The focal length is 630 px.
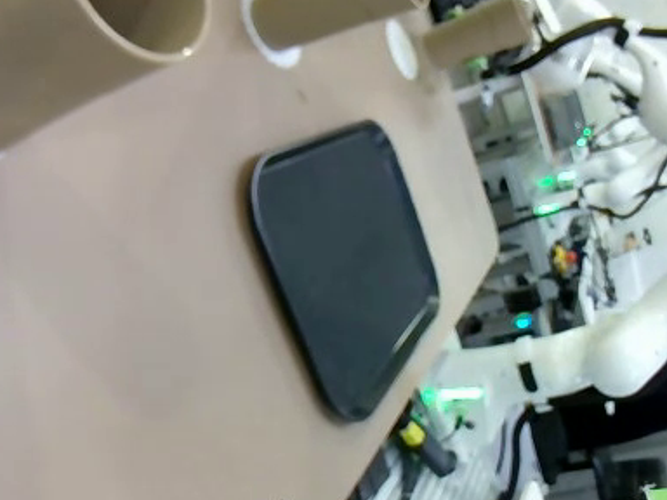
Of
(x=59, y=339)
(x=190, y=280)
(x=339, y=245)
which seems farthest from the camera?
(x=339, y=245)

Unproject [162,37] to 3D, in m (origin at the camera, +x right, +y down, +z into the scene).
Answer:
(-0.080, -0.097, 0.273)

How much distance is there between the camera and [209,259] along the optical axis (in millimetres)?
480

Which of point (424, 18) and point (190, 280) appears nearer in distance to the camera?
point (190, 280)

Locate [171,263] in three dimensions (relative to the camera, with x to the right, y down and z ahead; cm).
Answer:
(-11.6, 0.8, 44.1)

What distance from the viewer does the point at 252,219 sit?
1.731 ft

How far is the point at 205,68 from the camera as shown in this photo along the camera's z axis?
525 millimetres

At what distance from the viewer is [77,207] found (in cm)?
38.0

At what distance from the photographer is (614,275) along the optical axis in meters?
2.54

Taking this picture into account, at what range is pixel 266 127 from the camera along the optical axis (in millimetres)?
587

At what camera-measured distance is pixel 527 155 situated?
261.6 cm

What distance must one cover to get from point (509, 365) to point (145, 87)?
80.9 cm

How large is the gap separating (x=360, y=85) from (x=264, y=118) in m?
0.25

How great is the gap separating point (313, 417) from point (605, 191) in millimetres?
2292

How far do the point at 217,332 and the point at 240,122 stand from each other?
19.6cm

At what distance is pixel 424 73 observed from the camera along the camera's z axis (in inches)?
41.35

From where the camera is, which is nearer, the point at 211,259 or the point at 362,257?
the point at 211,259

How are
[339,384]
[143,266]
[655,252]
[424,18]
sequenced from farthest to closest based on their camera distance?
[655,252] > [424,18] > [339,384] > [143,266]

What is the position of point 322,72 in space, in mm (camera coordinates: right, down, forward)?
(-16, -206, 715)

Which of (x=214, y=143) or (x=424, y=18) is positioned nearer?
(x=214, y=143)

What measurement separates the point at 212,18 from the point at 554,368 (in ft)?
2.60

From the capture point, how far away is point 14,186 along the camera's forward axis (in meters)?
0.34

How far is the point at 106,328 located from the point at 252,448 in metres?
0.16
